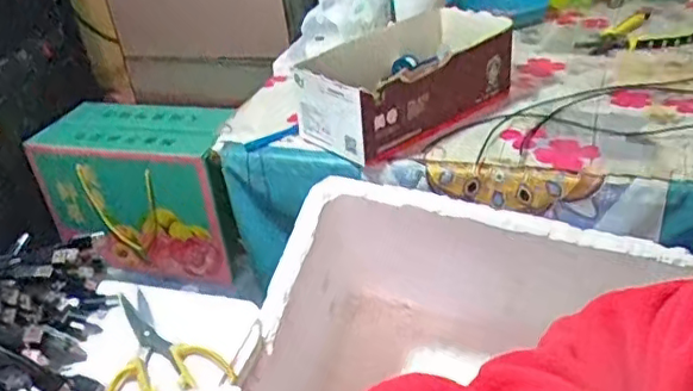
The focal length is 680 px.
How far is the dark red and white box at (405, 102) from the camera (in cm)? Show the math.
Edges: (298, 127), (512, 42)
True size ≈ 28.4 cm
Apparent size = √((512 − 298)² + (127 − 42)²) = 230 px
Distance from the camera = focal length × true size / apparent size = 680 × 28.4 / 230 = 84.0 cm
